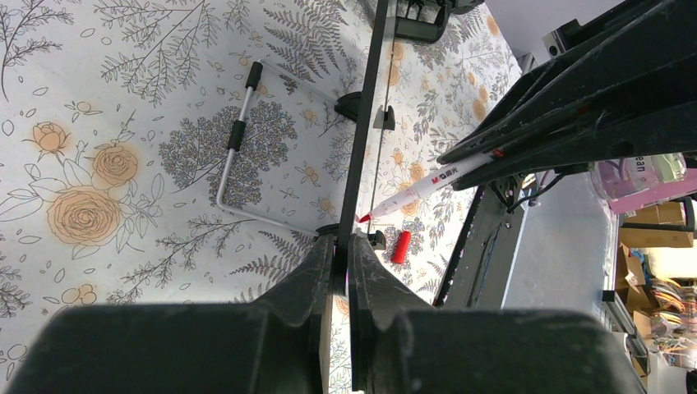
Operator: What's the approach-axis offset to the red cap at <405, 237> from the fingertips in inches? A rough figure will do.
Robot: roughly 6 inches
Operator: Work out how far the gripper fingertips are from the marker at <451, 172>. [inches] A rough figure will do.
Robot: roughly 3 inches
Operator: Sideways move to line up with the red cap at <405, 237>, please. [inches] A rough figure will do.
Robot: right by 3 inches
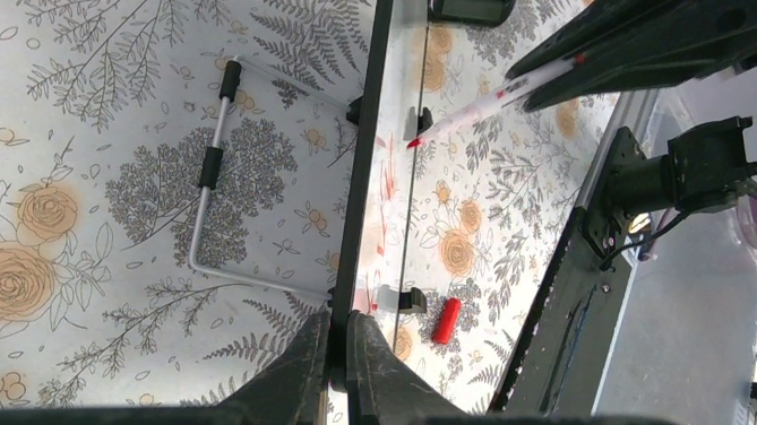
Operator: What's the approach-axis offset to the marker at <516, 87> from the fingertips in inches? A rough figure will do.
Robot: roughly 5 inches
Operator: Sideways move to line up with the marker at <516, 87>, please. [inches] A rough figure will do.
Robot: right by 3 inches
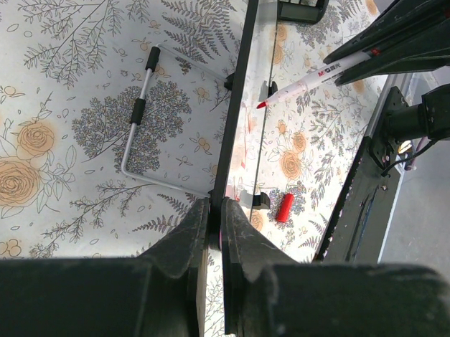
Operator: What's the approach-axis offset to the marker at <326, 73> from the fingertips in inches? A rough figure will do.
Robot: roughly 4 inches
Operator: Sideways move to line up with the red cap at <288, 200>, please. [inches] A rough figure will do.
Robot: right by 3 inches
